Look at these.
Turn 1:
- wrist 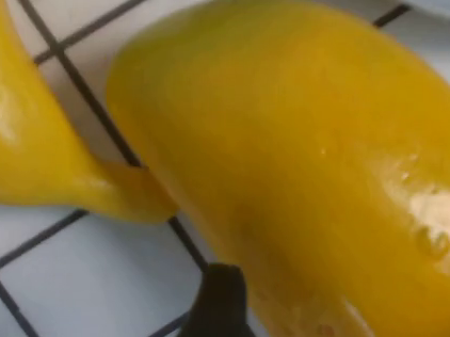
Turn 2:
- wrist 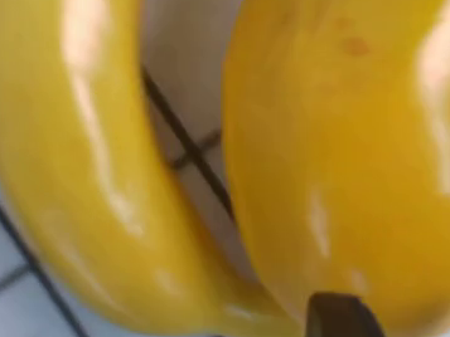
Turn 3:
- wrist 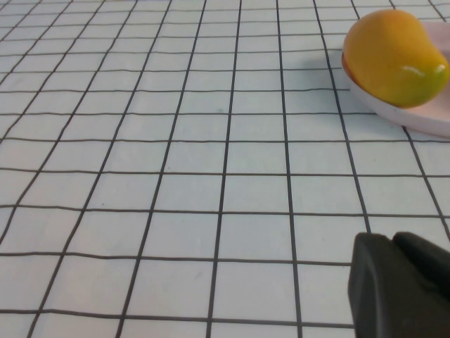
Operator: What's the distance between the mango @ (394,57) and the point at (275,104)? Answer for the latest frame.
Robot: 10.6cm
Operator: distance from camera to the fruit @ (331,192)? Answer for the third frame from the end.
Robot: 11.9cm
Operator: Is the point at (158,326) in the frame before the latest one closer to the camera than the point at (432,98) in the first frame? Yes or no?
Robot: no
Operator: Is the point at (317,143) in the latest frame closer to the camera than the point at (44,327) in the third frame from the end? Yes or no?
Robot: no
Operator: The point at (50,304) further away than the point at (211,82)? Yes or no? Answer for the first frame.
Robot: yes
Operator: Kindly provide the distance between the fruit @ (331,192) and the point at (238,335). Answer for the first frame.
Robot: 4.1cm
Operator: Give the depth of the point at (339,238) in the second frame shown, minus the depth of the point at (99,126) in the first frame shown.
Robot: -8.2cm
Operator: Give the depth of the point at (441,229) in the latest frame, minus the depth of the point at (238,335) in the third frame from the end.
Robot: 18.8cm
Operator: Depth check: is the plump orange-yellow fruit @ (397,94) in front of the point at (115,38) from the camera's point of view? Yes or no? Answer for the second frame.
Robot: yes
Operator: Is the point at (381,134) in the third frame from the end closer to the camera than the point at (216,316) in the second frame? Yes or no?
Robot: yes
